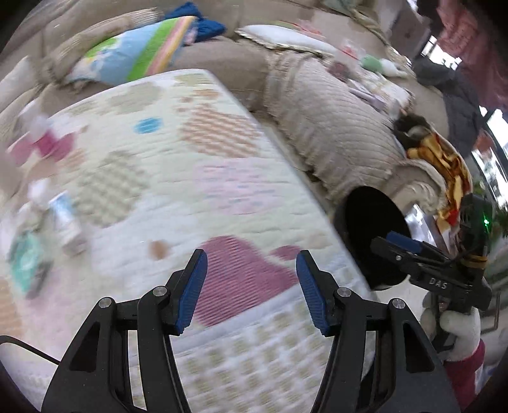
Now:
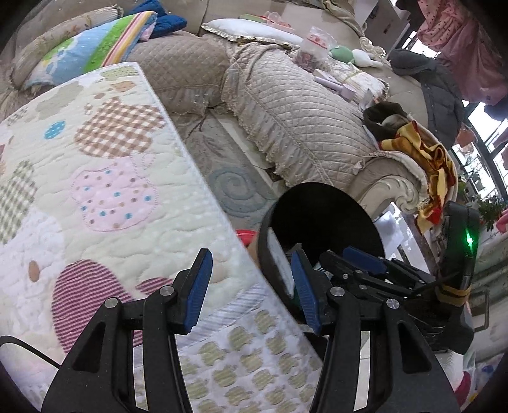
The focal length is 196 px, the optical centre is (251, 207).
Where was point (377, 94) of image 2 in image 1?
[403, 104]
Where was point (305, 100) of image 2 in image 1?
[343, 110]
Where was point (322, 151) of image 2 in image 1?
[358, 157]
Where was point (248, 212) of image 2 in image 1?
hidden
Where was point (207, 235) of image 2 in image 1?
[312, 218]
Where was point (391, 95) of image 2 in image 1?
[416, 104]
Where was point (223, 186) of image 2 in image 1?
hidden
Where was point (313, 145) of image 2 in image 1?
[351, 152]
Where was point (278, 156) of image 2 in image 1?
[318, 160]
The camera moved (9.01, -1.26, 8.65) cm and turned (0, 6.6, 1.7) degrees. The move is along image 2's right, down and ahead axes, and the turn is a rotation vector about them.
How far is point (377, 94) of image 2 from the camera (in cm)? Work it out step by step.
Same point in image 1: (403, 104)
Lens distortion: too large to triangulate
Estimated depth ≈ 74.3 cm
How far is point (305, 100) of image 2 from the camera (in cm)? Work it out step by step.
Same point in image 1: (343, 110)
Lens distortion: too large to triangulate
Estimated depth ≈ 63.9 cm
